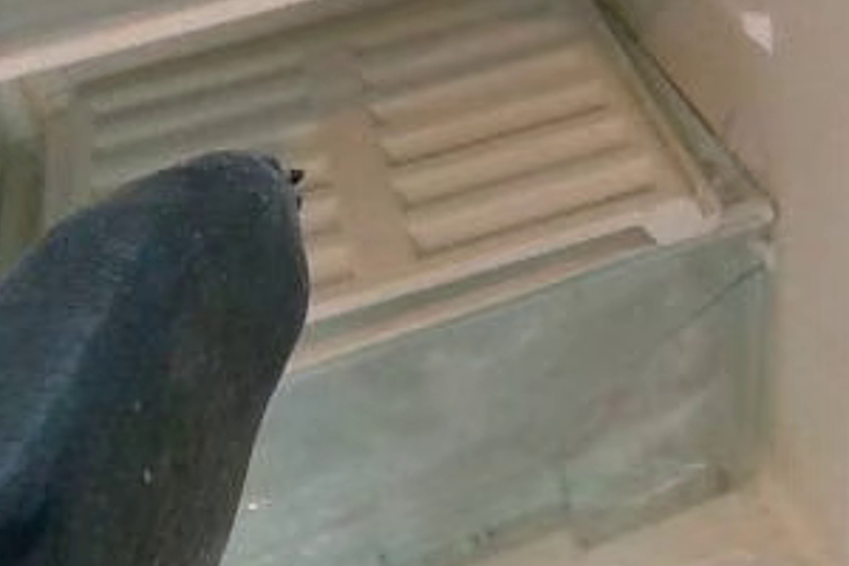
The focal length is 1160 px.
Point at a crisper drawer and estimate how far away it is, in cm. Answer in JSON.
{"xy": [527, 360], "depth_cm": 57.8}
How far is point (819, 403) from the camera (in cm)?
59.4
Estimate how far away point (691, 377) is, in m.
0.635
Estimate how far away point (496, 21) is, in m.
0.699
